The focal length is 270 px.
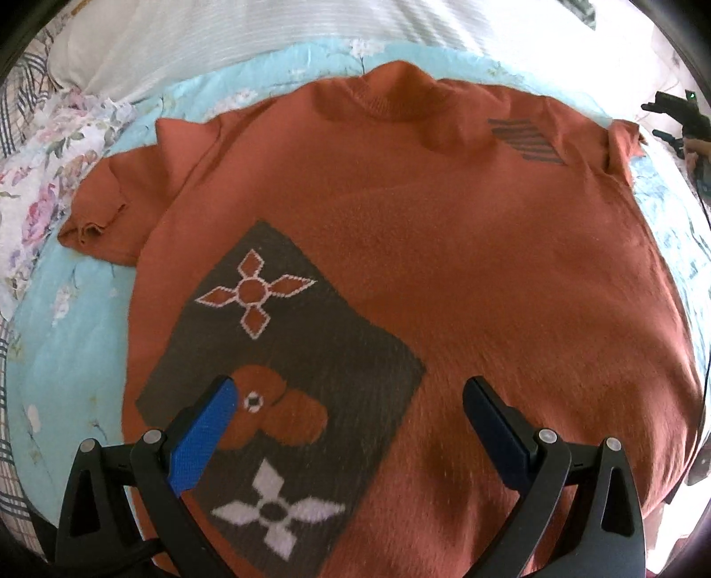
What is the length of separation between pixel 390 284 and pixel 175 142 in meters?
0.279

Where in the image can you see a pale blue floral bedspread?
[67, 338]

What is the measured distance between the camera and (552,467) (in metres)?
0.048

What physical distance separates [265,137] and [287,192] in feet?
0.294

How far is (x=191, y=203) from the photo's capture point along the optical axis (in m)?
0.184

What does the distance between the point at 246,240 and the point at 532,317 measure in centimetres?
20.6

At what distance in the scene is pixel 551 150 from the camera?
0.768ft

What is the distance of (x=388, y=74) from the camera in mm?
251

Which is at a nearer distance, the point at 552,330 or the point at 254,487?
the point at 254,487

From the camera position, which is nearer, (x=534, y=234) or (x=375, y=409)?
(x=375, y=409)

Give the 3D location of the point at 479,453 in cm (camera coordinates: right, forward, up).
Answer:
(7.2, 12.4, -8.7)

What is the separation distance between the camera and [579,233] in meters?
0.179

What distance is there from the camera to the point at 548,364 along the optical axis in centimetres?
13.9

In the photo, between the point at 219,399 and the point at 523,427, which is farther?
the point at 219,399

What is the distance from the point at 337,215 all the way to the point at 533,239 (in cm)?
15.8

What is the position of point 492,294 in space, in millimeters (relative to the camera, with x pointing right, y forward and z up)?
(94, 165, 3)

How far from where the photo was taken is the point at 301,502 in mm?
115

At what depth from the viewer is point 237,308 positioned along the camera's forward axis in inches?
6.57

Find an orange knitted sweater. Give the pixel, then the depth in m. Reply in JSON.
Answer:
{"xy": [445, 267], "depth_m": 0.176}
